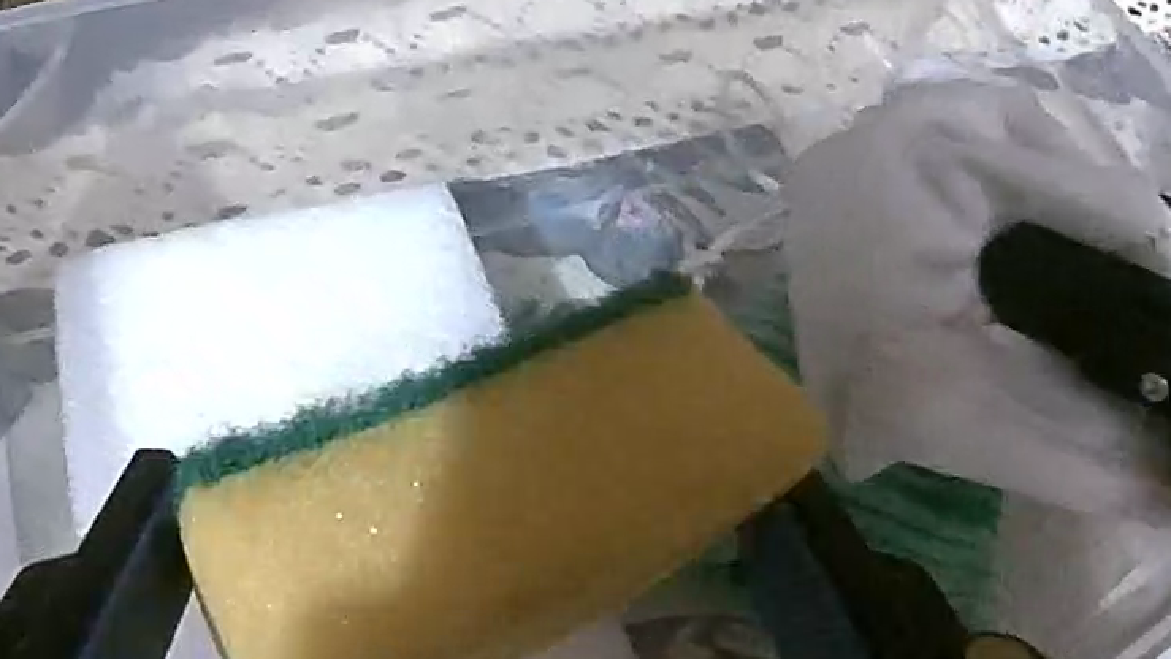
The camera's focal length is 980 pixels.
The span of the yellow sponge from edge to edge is 0.030m.
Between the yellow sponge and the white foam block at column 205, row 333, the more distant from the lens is the white foam block.
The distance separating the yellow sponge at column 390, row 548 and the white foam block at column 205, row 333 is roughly 0.085m.
